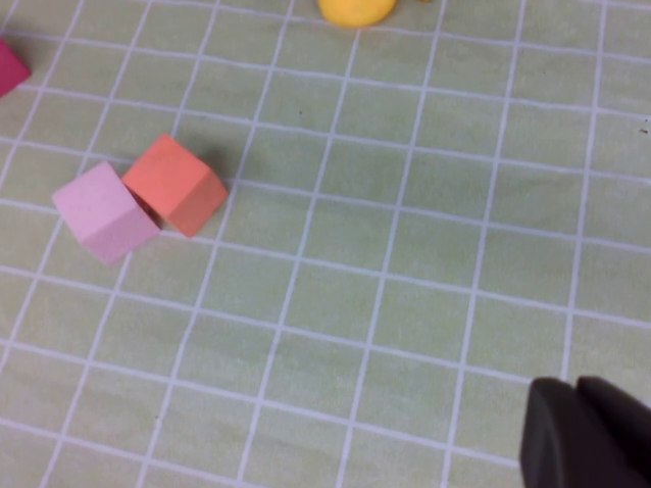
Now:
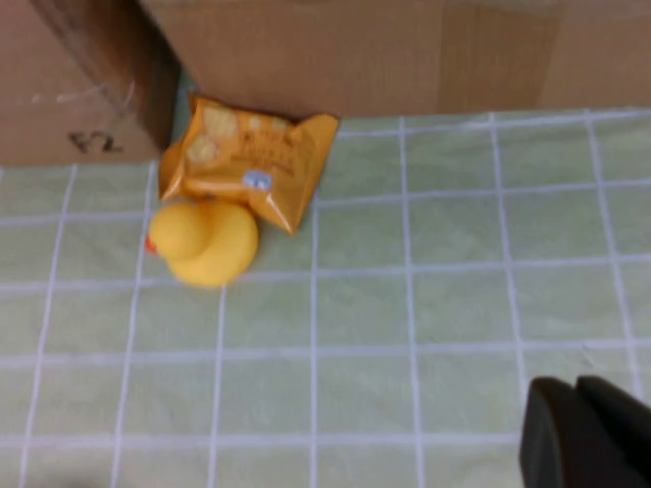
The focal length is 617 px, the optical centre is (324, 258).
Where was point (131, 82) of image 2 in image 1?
out of view
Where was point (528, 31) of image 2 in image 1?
out of view
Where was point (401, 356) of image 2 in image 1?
[496, 105]
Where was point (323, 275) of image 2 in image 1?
[444, 37]
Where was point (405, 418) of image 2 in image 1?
[490, 147]
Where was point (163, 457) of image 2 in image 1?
[289, 142]
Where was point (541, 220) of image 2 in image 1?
[635, 28]
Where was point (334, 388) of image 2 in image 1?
[436, 118]
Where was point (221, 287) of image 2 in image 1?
[357, 32]
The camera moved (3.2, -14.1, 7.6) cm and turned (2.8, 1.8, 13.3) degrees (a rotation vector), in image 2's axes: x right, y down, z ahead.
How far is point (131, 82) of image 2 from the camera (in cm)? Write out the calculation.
Match in image 1: out of view, so can't triangulate
Estimated depth ≈ 31.6 cm
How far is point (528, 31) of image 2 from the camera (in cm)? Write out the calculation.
Match in image 1: out of view, so can't triangulate
Estimated depth ≈ 28.0 cm
